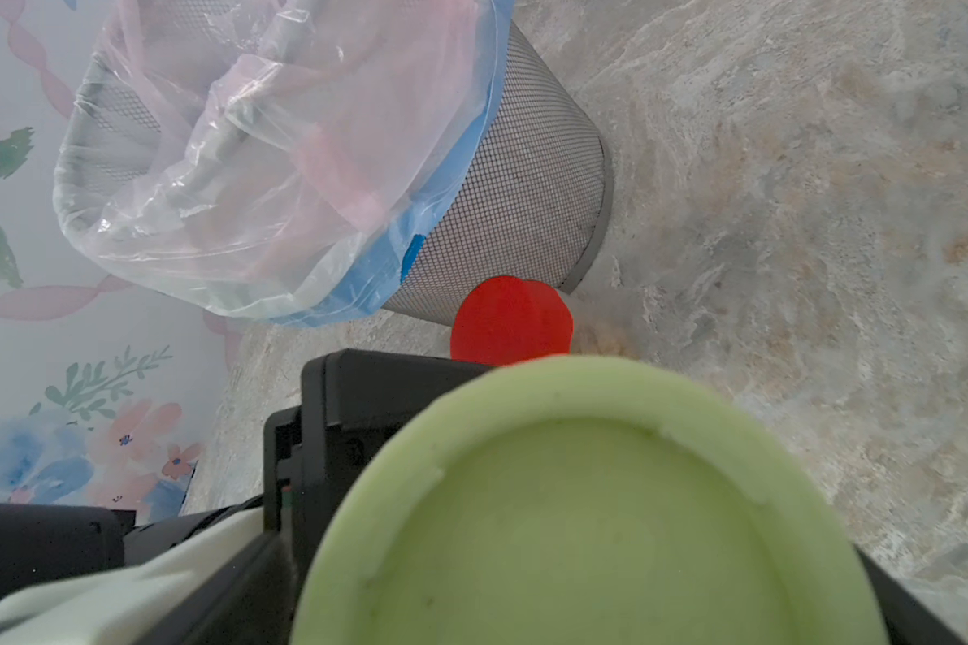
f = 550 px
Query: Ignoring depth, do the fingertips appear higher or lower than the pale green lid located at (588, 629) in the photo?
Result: Higher
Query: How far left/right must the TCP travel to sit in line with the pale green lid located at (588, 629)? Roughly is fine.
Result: Right 4 mm
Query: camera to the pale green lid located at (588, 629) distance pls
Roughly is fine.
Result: Approx. 78 mm
